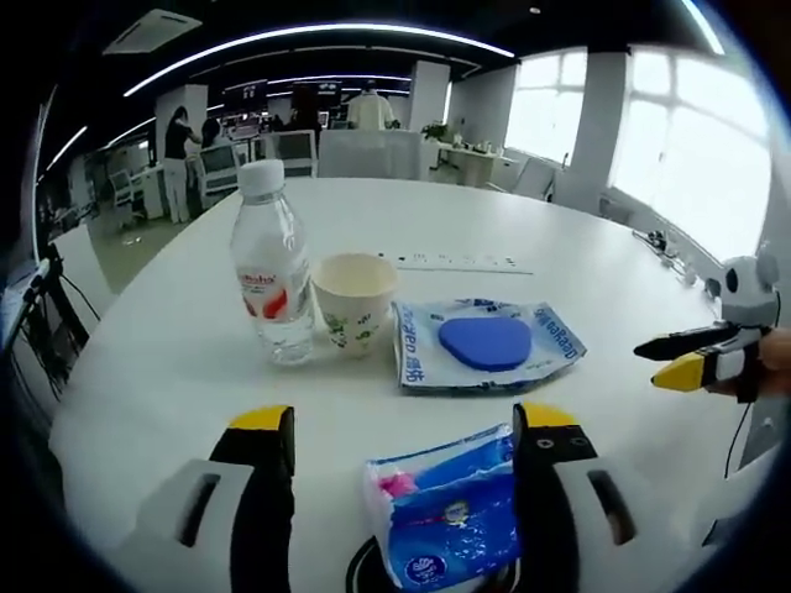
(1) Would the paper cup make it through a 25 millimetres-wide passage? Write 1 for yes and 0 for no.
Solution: 0
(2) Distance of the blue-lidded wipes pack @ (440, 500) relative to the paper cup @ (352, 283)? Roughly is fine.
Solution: approx. 180 millimetres
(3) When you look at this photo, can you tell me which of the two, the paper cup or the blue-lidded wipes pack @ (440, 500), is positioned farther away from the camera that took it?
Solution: the paper cup
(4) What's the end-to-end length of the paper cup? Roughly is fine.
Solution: approx. 88 millimetres
